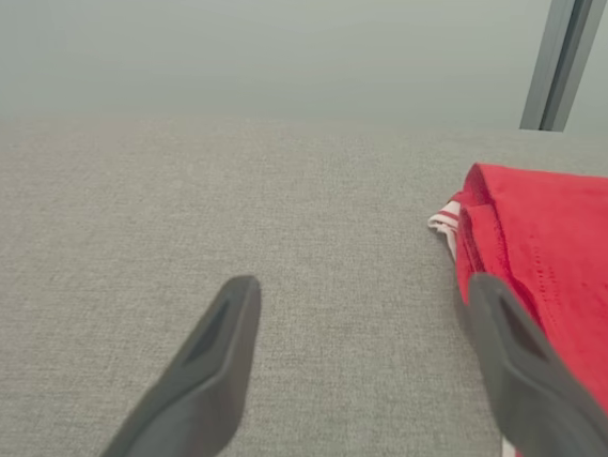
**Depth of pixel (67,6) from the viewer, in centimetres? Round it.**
Pixel (67,6) sits about 65 cm away.

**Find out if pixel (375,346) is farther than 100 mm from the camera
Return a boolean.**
true

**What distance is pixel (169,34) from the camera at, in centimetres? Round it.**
Depth: 66 cm.

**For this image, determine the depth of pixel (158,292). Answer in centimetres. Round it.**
Approximately 24 cm.

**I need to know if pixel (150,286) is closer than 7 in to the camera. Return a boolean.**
false

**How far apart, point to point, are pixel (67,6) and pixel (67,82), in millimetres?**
Estimated: 93 mm.

